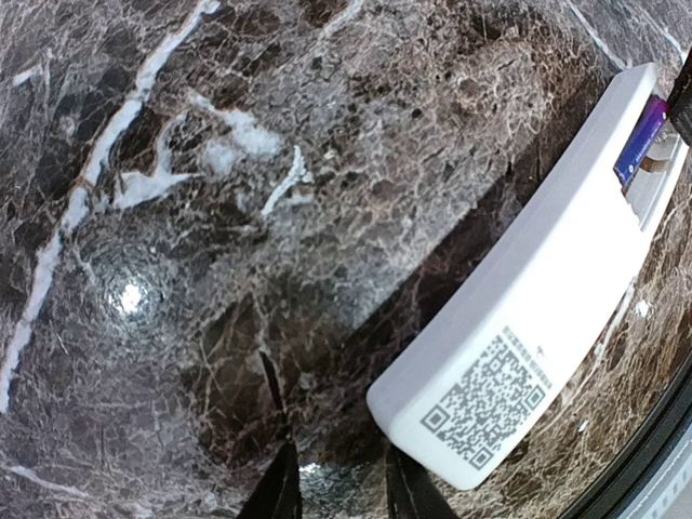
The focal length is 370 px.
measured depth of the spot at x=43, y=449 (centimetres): 8
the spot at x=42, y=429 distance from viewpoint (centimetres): 8
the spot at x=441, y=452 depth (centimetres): 8
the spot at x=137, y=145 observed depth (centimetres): 8
